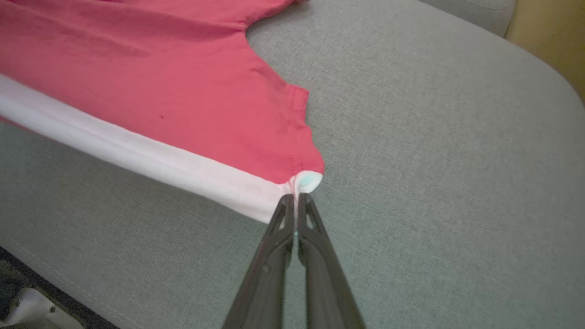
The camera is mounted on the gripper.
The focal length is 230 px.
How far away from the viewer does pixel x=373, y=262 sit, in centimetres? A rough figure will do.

Around 18 centimetres.

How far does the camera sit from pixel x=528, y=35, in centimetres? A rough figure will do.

Around 37 centimetres.

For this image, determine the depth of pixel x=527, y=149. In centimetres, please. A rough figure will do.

Around 23 centimetres.

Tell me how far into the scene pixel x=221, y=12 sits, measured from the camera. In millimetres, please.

Around 218 millimetres.

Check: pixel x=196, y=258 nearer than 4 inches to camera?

No.

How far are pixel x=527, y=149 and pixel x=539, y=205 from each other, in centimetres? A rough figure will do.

Around 6 centimetres.

